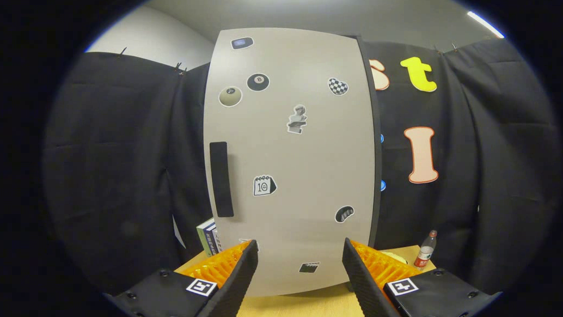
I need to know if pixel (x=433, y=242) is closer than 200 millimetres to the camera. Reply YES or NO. NO.
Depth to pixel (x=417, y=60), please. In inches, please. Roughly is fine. 25 inches.
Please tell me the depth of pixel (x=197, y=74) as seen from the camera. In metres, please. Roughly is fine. 1.02 metres.
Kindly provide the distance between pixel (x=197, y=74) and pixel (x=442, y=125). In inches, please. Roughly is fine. 59 inches.
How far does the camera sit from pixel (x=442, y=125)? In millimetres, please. 584 millimetres.
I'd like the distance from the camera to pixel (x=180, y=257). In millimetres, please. 874 millimetres.
